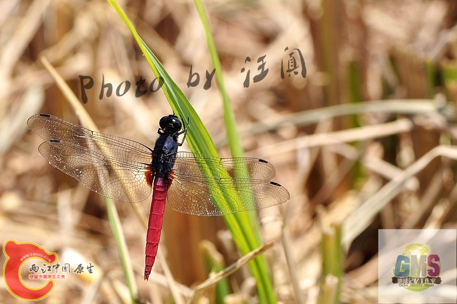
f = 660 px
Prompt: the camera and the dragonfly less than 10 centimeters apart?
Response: no

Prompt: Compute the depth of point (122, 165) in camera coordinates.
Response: 18.1 centimeters

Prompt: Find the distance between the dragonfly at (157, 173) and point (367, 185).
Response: 11.2 centimeters

